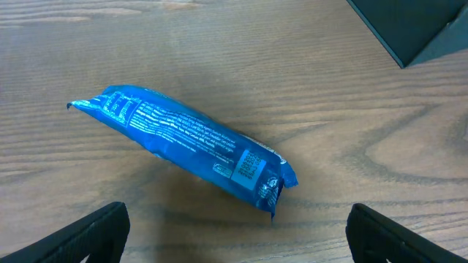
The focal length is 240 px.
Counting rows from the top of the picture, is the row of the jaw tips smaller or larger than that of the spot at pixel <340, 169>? larger
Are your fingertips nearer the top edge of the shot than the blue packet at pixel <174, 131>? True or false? false
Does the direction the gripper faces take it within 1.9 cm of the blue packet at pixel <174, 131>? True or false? false
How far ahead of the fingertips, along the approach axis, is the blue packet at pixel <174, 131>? 8.7 cm
